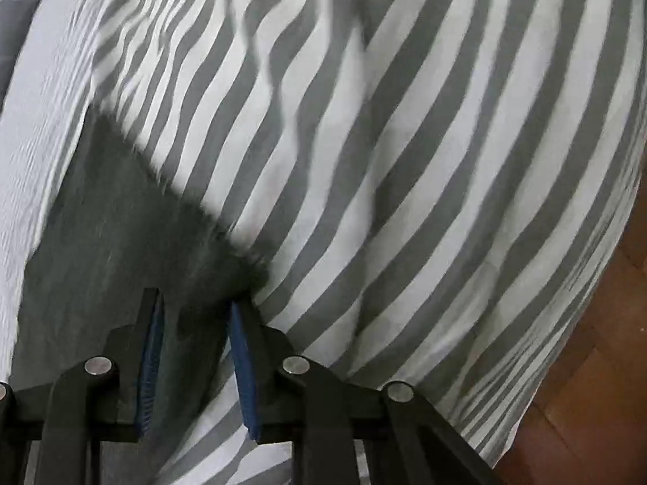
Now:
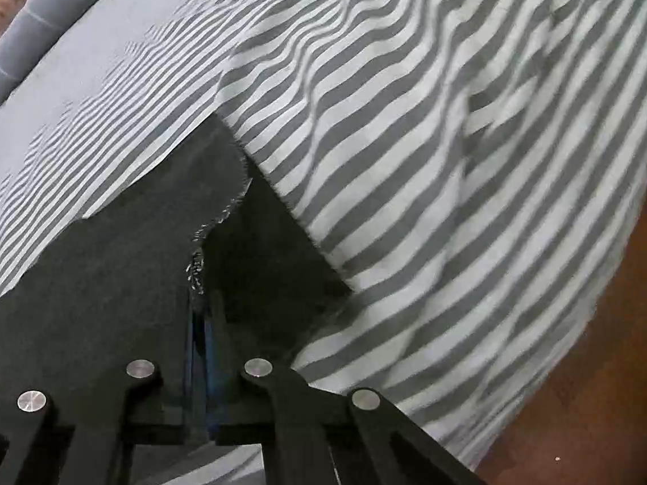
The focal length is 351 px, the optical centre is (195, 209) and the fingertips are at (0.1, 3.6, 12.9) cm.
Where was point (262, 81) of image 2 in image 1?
[129, 44]
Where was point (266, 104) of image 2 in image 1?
[135, 69]
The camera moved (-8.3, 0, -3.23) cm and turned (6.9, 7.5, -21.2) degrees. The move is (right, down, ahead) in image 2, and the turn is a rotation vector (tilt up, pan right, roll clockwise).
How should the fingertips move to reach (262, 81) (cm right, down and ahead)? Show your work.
In image 1: (129, 44)
Lens distortion: large, but it mostly cancels out here
Corrected for the turn = (129, 44) rotated by (-6.9, -7.5, 21.2) degrees = (141, 69)
Shift in x = 141 − 262 = -121 px
Pixels from centre = 141 − 195 = -54 px
Depth = (focal length × move right − pixels from centre × move ahead) ÷ shift = (351 × (-8.3) − (-54) × (-3.23)) ÷ (-121) = (-2913.3 − 174.42) ÷ (-121) = -3087.72 ÷ (-121) = 25.5 cm
Right of the camera ≈ 5.2 cm
Down from the camera ≈ -9.9 cm
From the fingertips = (right, down, depth) − fingertips = (5.2, -9.9, 25.5) − (0.1, 3.6, 12.9) = (5.1, -13.5, 12.6) cm
Between the fingers? no
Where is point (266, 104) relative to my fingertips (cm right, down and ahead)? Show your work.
In image 1: (135, 69)
Lens distortion: small
Corrected for the turn = (135, 69) rotated by (-6.9, -7.5, 21.2) degrees = (138, 93)
Shift in x = 138 − 266 = -128 px
Pixels from centre = 138 − 195 = -57 px
Depth = (focal length × move right − pixels from centre × move ahead) ÷ shift = (351 × (-8.3) − (-57) × (-3.23)) ÷ (-128) = (-2913.3 − 184.11) ÷ (-128) = -3097.41 ÷ (-128) = 24.2 cm
Right of the camera ≈ 5.1 cm
Down from the camera ≈ -7.6 cm
From the fingertips = (right, down, depth) − fingertips = (5.1, -7.6, 24.2) − (0.1, 3.6, 12.9) = (5.0, -11.2, 11.3) cm
Between the fingers? no
